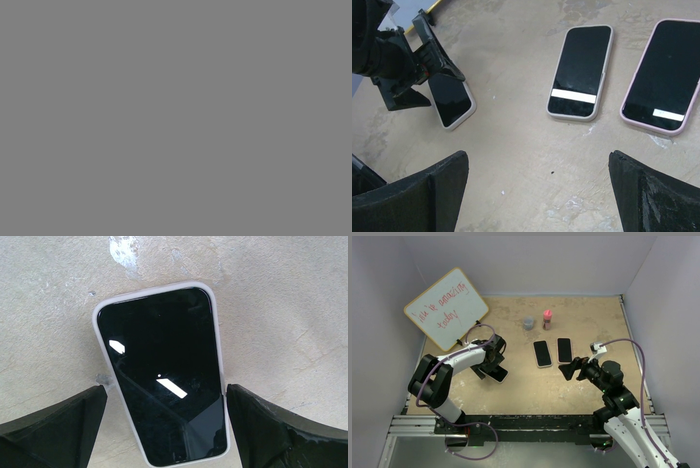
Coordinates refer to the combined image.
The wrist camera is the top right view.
[request] How far forward must the end effector still travel before its fingertips draw even with the pink case at (x=671, y=74) in millimeters? A rough figure will do.
[reply] 152mm
[request] Lateral shift needed to align the end effector with the beige case at (x=580, y=72) in millimeters? A rough figure will do.
[reply] 58mm to the right
[request] would 100mm of forward travel leave the gripper short of the beige case at (x=580, y=72)
Yes or no?
[reply] yes
[request] left shift needed to align gripper with the pink case at (x=671, y=74)? Yes or no?
[reply] no
